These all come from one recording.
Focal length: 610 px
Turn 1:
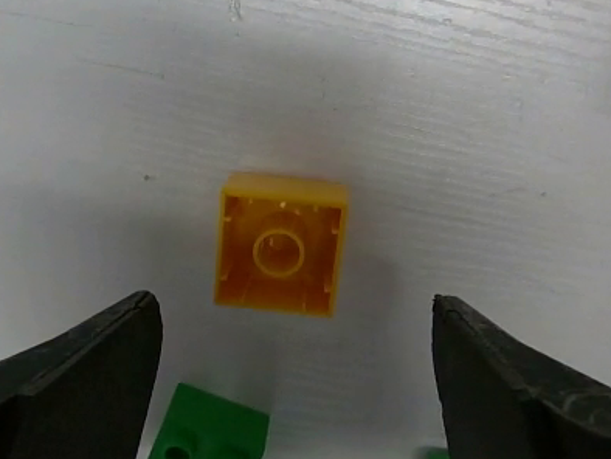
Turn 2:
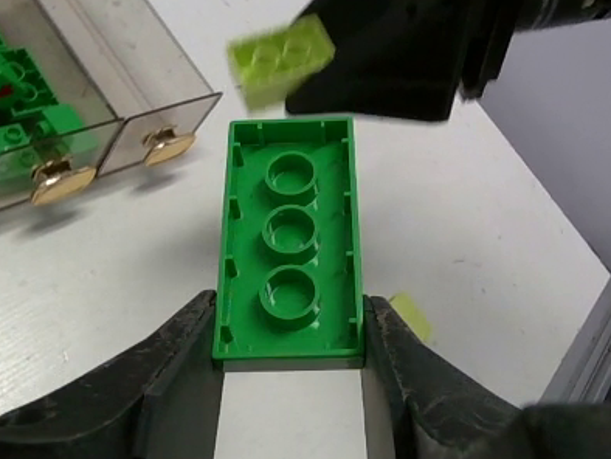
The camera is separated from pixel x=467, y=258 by fifty-nine centimetres.
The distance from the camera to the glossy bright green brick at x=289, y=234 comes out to fifteen centimetres.
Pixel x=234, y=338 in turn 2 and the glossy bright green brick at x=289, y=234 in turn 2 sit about three centimetres from each other.
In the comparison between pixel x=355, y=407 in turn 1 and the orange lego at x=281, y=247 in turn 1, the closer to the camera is the orange lego at x=281, y=247 in turn 1.
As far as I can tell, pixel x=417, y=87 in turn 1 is sixteen centimetres from the camera.
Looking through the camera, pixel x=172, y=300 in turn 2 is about thirty-nine centimetres away.
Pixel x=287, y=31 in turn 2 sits thirty centimetres from the camera.
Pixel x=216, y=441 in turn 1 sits eighteen centimetres from the camera.
